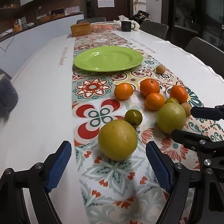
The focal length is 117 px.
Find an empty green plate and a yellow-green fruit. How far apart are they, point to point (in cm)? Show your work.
Empty green plate: at (108, 58), depth ≈ 36.3 cm
Yellow-green fruit: at (118, 139), depth ≈ 12.5 cm
Difference across the image ≈ 20.7 cm
Depth difference = 36.3 − 12.5 = 23.8 cm
Straight-line distance = √(difference across the image² + depth difference²) = √(20.7² + 23.8²) = 31.5 cm
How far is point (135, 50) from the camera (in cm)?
37.0
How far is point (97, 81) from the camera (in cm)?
28.0
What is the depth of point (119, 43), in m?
0.518
